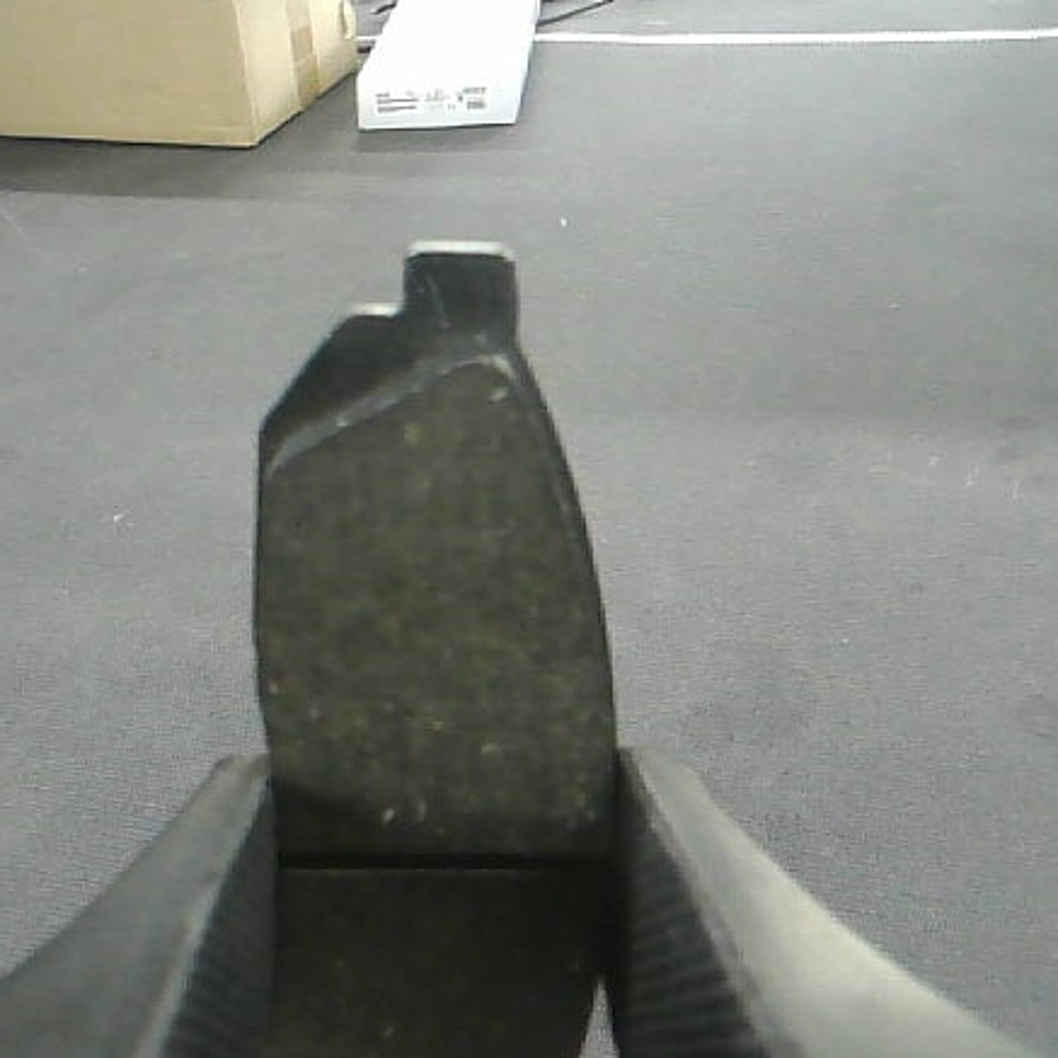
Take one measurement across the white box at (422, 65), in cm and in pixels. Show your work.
True size ≈ 14.3 cm
Opposite edges: (366, 65), (526, 65)
Size in the image = 526 − 366 = 160 px
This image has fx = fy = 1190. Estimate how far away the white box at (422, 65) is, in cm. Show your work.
Distance from the camera = focal length × true size / size in the image = 1190 × 14.3 / 160 = 106.4 cm
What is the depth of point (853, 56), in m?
1.139
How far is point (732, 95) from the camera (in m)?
1.083
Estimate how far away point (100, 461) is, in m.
0.648
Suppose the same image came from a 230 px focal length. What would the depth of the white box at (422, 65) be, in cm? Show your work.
Distance from the camera = focal length × true size / size in the image = 230 × 14.3 / 160 = 20.6 cm
